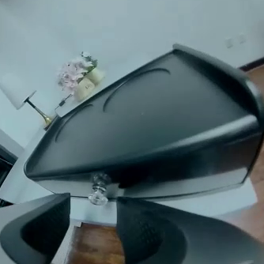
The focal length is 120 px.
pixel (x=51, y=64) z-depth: 0.786 m
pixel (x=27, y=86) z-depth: 0.427 m
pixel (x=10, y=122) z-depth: 0.584 m
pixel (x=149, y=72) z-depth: 0.137 m
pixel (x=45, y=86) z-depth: 0.910 m
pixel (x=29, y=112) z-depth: 0.772 m
